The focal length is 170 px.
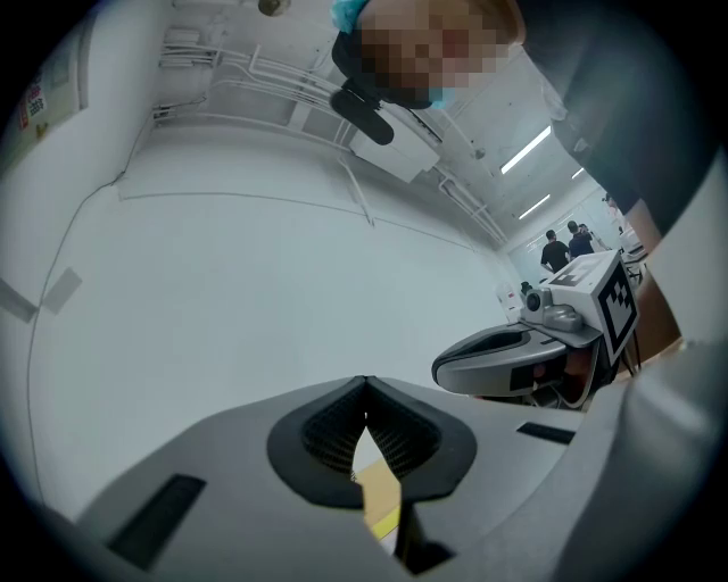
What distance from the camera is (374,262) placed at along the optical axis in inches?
43.71

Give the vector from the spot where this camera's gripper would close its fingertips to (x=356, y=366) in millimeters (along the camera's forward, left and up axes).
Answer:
(605, 46, -273)

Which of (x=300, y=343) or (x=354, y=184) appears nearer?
(x=300, y=343)

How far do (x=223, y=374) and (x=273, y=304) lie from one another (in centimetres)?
32.2

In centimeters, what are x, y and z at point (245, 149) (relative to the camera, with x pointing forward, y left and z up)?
(94.7, 94.1, 112.3)

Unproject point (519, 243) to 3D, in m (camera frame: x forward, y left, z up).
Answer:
(4.615, -5.285, 1.665)

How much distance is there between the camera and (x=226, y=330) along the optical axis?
50.9 centimetres

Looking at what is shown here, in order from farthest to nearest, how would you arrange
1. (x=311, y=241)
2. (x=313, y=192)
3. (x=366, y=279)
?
(x=313, y=192)
(x=366, y=279)
(x=311, y=241)

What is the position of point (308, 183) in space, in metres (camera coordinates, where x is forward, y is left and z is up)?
(1.148, 0.430, 0.831)

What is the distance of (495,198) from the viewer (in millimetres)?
3731

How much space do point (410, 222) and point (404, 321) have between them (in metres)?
1.239

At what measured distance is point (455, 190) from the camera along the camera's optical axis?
2.190 m

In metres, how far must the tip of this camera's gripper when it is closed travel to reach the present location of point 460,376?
0.068

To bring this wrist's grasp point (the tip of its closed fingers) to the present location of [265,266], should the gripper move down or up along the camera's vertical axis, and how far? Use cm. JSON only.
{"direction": "up", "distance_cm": 16.8}

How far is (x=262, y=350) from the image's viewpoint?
548mm

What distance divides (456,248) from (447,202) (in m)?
1.785

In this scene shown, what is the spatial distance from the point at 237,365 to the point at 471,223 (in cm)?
540.7

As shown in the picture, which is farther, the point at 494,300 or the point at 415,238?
the point at 494,300

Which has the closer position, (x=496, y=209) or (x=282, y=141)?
(x=282, y=141)

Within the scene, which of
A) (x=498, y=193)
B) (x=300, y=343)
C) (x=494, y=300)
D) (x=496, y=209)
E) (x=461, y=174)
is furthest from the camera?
(x=496, y=209)

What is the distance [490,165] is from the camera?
2.559 meters

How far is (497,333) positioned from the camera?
0.146 m

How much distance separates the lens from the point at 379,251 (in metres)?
1.191

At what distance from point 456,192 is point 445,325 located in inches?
86.89

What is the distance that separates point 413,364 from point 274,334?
716 millimetres

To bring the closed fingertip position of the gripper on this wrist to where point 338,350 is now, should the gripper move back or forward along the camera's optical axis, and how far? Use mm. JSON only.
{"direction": "forward", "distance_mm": 597}

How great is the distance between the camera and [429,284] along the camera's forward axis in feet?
4.472
